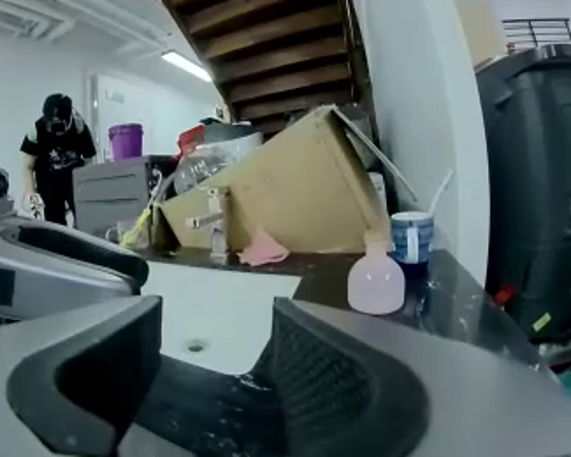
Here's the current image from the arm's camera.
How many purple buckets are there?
One purple bucket.
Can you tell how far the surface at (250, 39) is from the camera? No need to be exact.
I'd estimate 1.8 meters.
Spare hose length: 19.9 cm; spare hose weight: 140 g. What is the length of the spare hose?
19.9 cm
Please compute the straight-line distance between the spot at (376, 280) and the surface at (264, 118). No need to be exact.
About 2.8 meters.
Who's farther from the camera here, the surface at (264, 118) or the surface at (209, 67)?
the surface at (264, 118)
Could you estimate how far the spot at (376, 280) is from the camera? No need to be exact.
It's about 0.4 meters away.
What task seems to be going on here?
The gripper seems to be working at a sink counter, perhaps to tidy or clean it.
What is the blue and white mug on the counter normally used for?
It is normally used for holding drinks such as coffee or tea.
